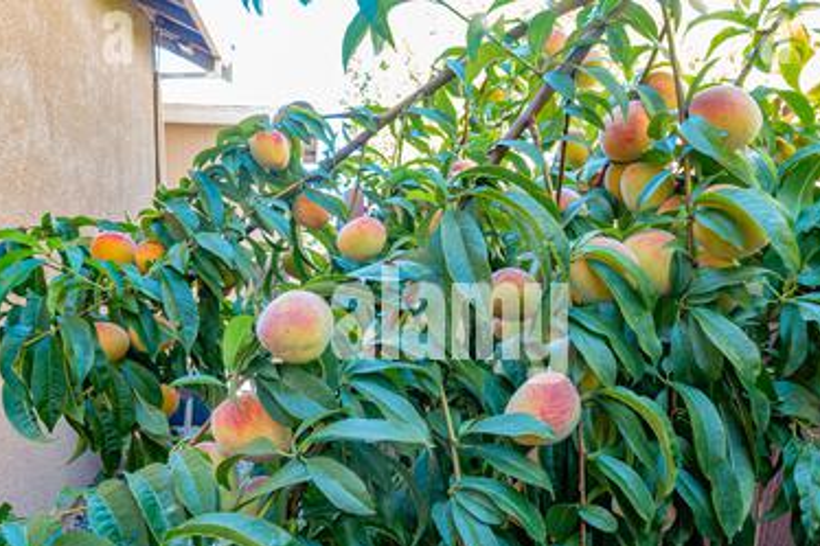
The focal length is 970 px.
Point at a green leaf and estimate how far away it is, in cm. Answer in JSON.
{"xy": [255, 544], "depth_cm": 72.0}
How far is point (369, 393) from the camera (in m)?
0.886
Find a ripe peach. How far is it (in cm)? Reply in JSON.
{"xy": [248, 428], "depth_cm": 91.1}
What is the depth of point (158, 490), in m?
0.792
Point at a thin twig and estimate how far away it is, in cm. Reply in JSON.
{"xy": [459, 479], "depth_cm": 91.2}
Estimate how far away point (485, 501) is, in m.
0.893
